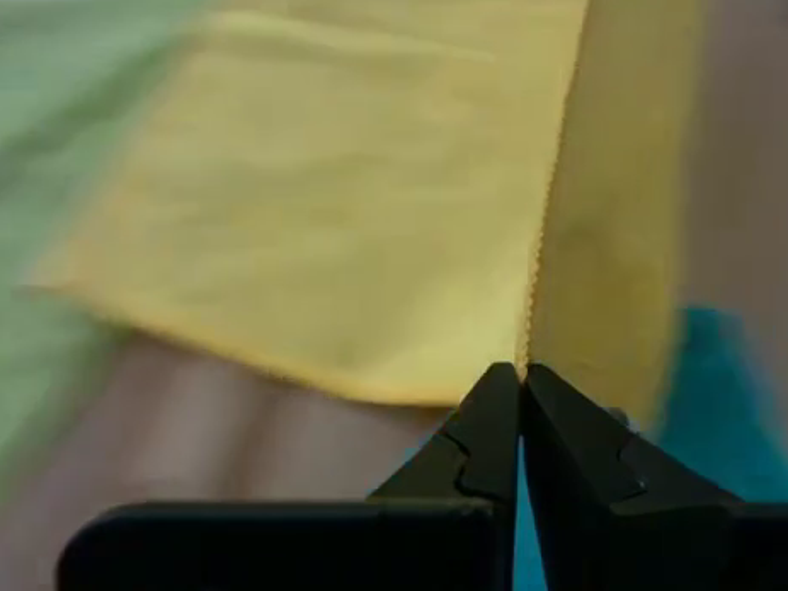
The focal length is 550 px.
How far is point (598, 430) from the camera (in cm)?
7.5
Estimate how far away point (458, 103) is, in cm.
24.1
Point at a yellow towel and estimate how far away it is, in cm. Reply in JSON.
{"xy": [380, 220], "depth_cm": 22.2}
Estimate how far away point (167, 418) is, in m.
0.197
